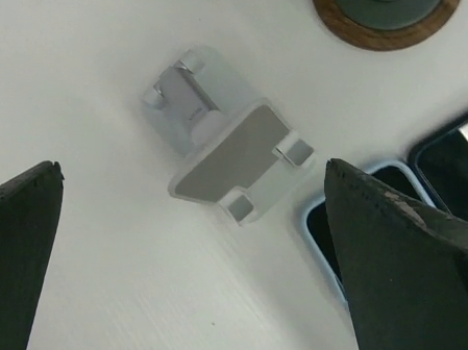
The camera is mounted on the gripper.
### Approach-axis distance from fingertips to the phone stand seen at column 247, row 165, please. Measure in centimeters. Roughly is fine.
~6 cm

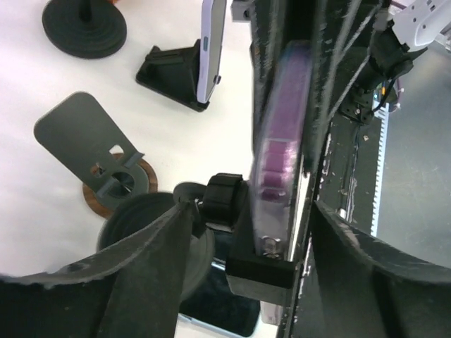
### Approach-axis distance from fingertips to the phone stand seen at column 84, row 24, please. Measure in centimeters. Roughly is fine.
~37 cm

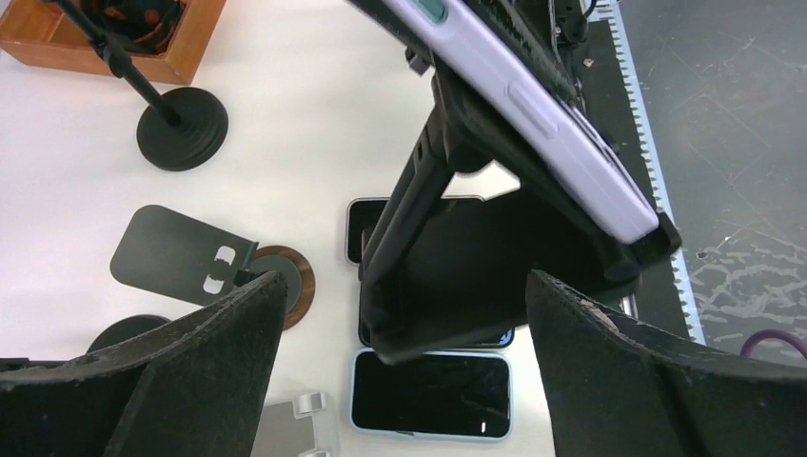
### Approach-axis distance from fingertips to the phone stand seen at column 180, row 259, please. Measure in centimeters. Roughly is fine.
~12 cm

